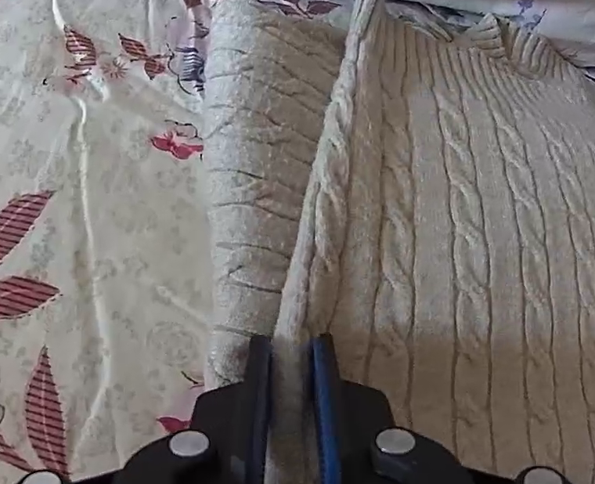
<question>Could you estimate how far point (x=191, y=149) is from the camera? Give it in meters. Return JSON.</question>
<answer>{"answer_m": 0.167}</answer>
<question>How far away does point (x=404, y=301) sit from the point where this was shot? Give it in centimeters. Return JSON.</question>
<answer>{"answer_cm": 13.4}</answer>
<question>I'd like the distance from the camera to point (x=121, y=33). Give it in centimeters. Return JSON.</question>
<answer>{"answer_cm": 18.3}</answer>
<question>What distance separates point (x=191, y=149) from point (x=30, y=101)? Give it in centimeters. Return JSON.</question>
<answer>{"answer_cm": 6.8}</answer>
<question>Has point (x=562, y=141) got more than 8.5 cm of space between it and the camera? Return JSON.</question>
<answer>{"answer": true}</answer>
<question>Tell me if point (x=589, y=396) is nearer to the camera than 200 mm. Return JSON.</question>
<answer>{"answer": true}</answer>
